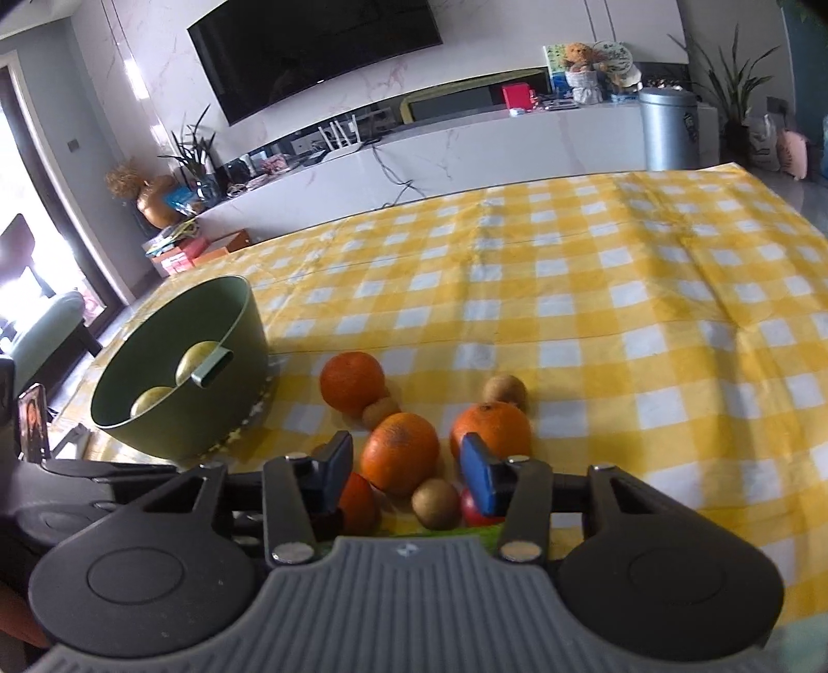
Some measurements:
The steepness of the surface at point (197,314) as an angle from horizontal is 75°.
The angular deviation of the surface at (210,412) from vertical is 18°.
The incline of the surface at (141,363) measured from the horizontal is 74°.
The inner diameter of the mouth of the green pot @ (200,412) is 7.4 inches.
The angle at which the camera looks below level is 37°.
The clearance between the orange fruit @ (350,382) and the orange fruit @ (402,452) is 1.8 inches.
